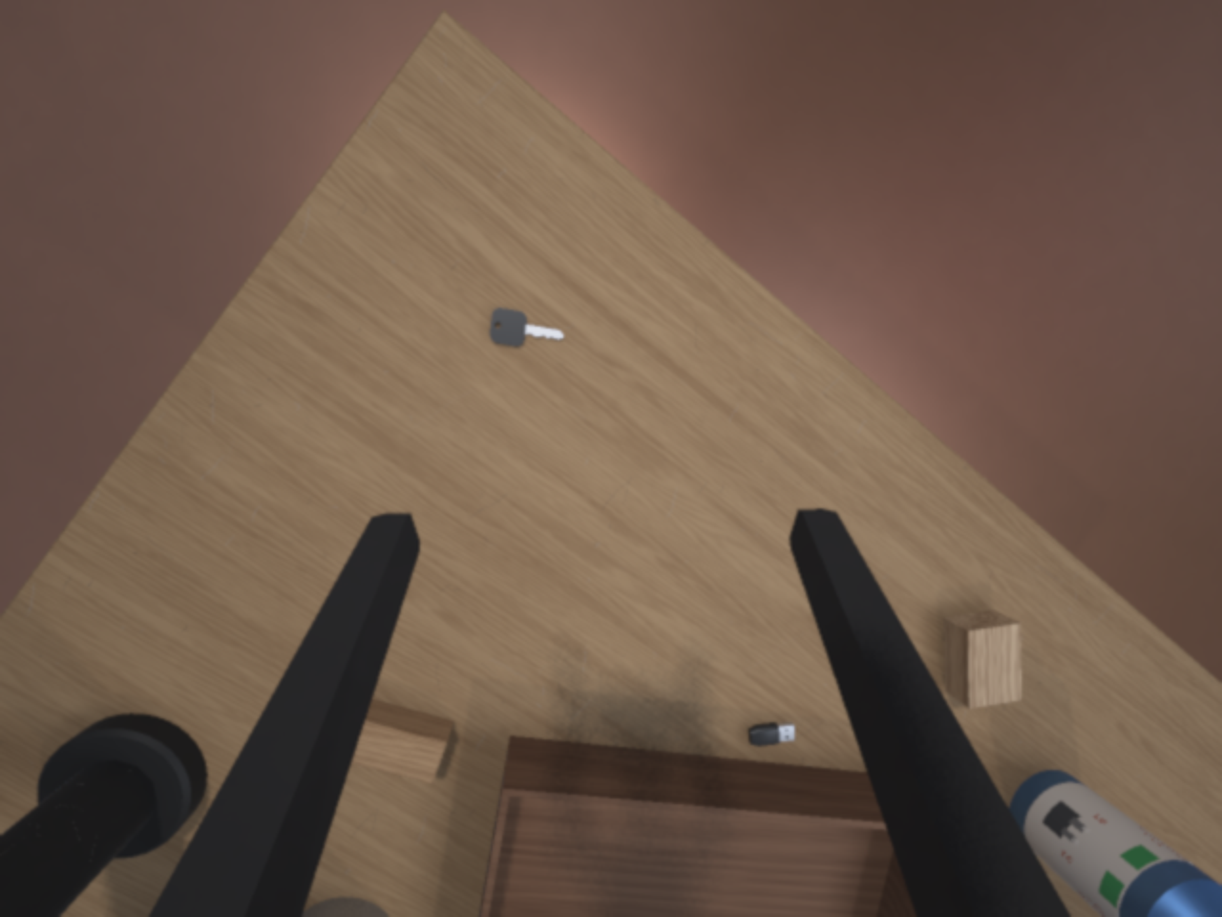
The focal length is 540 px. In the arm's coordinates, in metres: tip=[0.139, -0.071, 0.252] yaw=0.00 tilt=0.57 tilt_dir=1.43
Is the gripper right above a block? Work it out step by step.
Block: pixel (401, 742)
Where the gripper would land: (568, 432)
Error right in the picture ≈ -0.112 m
Error up in the picture ≈ -0.198 m
Picture right, in the arm's axes = (cos(yaw), sin(yaw)) = (cos(0.00), sin(0.00)) = (1.000, 0.000)
Picture up, in the arm's axes = (-sin(yaw), cos(yaw)) = (0.000, 1.000)
Move = error right × picture right + error up × picture up = -0.112 × (1.000, 0.000) + (-0.198) × (0.000, 1.000) = (-0.112, -0.198) m
Goal = tip + move = (0.139, -0.071) + (-0.112, -0.198) = (0.027, -0.269) m
Distance to move = √((-0.112)² + (-0.198)²) = 0.227 m
Lined up (within 0.02 m)? 0.227 ≥ 0.02, so no
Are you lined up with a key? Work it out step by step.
Key: pixel (516, 327)
Where the gripper would land: (568, 432)
Error right in the picture ≈ -0.032 m
Error up in the picture ≈ 0.069 m
Picture right, in the arm's axes = (cos(yaw), sin(yaw)) = (cos(0.00), sin(0.00)) = (1.000, 0.000)
Picture up, in the arm's axes = (-sin(yaw), cos(yaw)) = (0.000, 1.000)
Move = error right × picture right + error up × picture up = -0.032 × (1.000, 0.000) + 0.069 × (0.000, 1.000) = (-0.032, 0.069) m
Goal = tip + move = (0.139, -0.071) + (-0.032, 0.069) = (0.107, -0.002) m
Distance to move = √((-0.032)² + 0.069²) = 0.076 m
Lined up (within 0.02 m)? 0.076 ≥ 0.02, so no
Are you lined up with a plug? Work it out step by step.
Plug: pixel (770, 734)
Where the gripper would land: (568, 432)
Error right in the picture ≈ 0.144 m
Error up in the picture ≈ -0.225 m
Picture right, in the arm's axes = (cos(yaw), sin(yaw)) = (cos(0.00), sin(0.00)) = (1.000, 0.000)
Picture up, in the arm's axes = (-sin(yaw), cos(yaw)) = (0.000, 1.000)
Move = error right × picture right + error up × picture up = 0.144 × (1.000, 0.000) + (-0.225) × (0.000, 1.000) = (0.144, -0.225) m
Goal = tip + move = (0.139, -0.071) + (0.144, -0.225) = (0.283, -0.296) m
Distance to move = √(0.144² + (-0.225)²) = 0.267 m
Lined up (within 0.02 m)? 0.267 ≥ 0.02, so no
